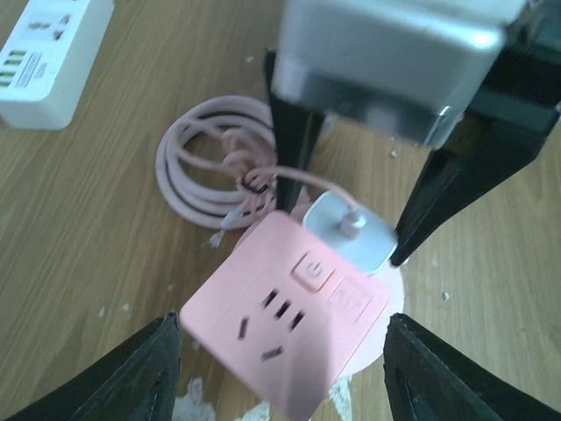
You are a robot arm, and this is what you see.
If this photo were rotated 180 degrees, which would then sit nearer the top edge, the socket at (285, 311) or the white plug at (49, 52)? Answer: the socket
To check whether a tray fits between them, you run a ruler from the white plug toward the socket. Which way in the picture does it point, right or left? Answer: right
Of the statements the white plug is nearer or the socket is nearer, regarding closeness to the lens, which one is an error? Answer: the white plug is nearer
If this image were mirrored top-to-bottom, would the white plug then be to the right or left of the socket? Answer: left
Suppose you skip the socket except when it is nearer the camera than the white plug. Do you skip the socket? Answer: no
